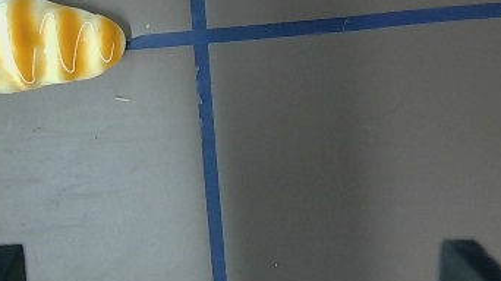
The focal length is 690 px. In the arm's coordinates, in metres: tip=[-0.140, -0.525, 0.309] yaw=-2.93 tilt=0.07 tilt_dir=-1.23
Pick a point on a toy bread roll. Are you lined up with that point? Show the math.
Toy bread roll: pixel (19, 44)
Where the gripper would land: (215, 84)
Offset right in the picture ≈ -0.126 m
Offset up in the picture ≈ 0.031 m
Picture right, in the arm's axes = (cos(yaw), sin(yaw)) = (cos(-2.93), sin(-2.93)) = (-0.978, -0.210)
Picture up, in the arm's axes = (-sin(yaw), cos(yaw)) = (0.210, -0.978)
Move = offset right * picture right + offset up * picture up = -0.126 * (-0.978, -0.210) + 0.031 * (0.210, -0.978) = (0.130, -0.004) m
Target = tip + move = (-0.140, -0.525) + (0.130, -0.004) = (-0.010, -0.529) m
Length of the move = sqrt(0.130^2 + (-0.004)^2) = 0.130 m
Lined up (within 0.02 m)? 0.130 >= 0.02, so no
